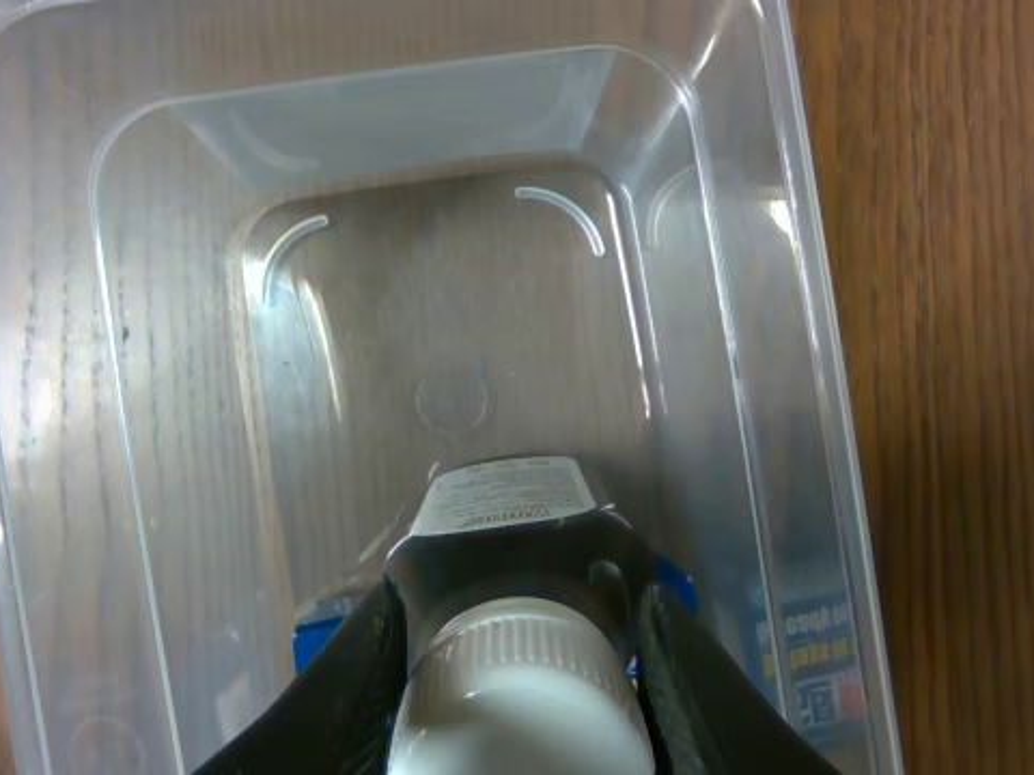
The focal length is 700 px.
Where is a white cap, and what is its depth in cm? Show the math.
Pixel: (520, 702)
Opposite edges: (408, 686), (630, 686)
Apparent size = 630 − 408 = 222 px
Physical size ≈ 2.5 cm
Depth = focal length × physical size / apparent size = 700 × 2.5 / 222 = 7.9 cm
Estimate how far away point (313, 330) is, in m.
0.203
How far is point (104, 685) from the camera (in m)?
0.200
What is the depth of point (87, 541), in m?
0.199
